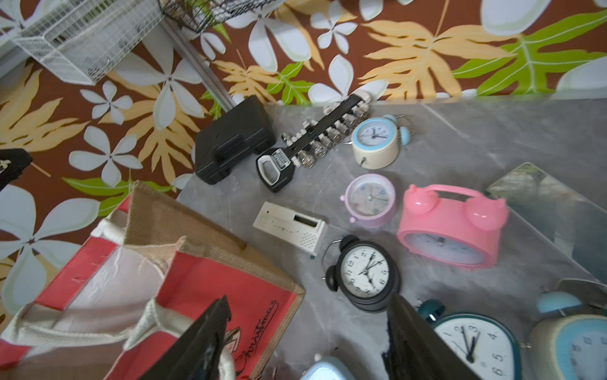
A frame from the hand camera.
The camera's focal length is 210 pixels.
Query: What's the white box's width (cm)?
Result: 5.8cm
